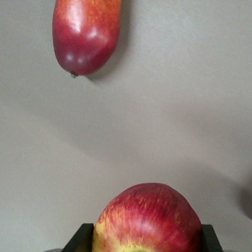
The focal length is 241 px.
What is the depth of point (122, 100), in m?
0.300
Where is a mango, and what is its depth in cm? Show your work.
Pixel: (86, 34)
Opposite edges: (53, 38), (118, 38)
Size in pixels = 118 − 53 = 65 px
True size ≈ 6.6 cm
Depth = focal length × true size / size in pixels = 241 × 6.6 / 65 = 24.5 cm
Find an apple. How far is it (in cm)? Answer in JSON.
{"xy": [146, 242], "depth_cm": 13.6}
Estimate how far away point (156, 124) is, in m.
0.302
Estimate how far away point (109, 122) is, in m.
0.312
